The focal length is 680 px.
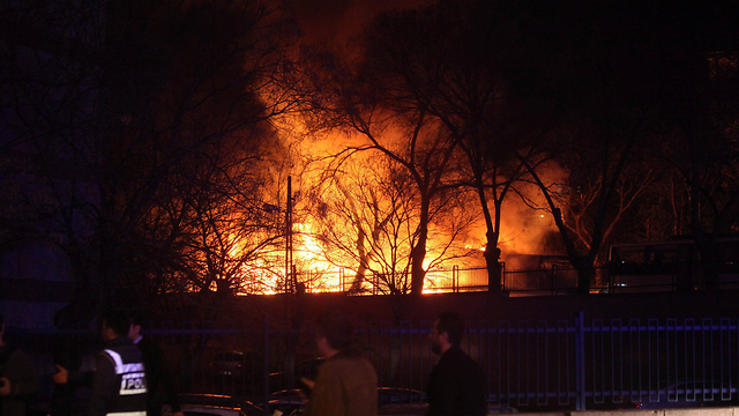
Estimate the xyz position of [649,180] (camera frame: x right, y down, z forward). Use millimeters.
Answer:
(15629, -1515, 37875)

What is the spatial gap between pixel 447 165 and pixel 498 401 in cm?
1819

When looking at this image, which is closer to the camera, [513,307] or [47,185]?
[47,185]

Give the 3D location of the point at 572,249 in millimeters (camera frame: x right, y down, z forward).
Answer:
(7713, 1560, 25828)

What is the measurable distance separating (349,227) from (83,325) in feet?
49.7

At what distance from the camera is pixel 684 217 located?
41.9 meters

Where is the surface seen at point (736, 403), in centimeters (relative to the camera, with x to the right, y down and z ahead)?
(545, 291, 1009)

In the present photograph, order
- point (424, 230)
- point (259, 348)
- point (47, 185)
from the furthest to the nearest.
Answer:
point (424, 230) → point (259, 348) → point (47, 185)

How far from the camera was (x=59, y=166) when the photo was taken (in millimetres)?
8703

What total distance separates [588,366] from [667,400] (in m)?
11.0

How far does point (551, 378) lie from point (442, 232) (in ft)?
24.7

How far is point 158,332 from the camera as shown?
26.5ft

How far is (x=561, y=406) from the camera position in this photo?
10.0 meters

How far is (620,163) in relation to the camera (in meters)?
23.5

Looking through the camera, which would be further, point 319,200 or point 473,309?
point 473,309

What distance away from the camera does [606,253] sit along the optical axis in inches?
1800

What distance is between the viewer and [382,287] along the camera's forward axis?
25.7 m

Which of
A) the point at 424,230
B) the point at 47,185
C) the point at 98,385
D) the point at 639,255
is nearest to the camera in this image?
the point at 98,385

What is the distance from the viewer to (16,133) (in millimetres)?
9453

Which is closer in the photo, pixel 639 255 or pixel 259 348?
pixel 259 348

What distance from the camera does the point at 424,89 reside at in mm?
25625

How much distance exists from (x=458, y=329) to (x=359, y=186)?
19.8m

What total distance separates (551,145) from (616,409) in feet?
55.7
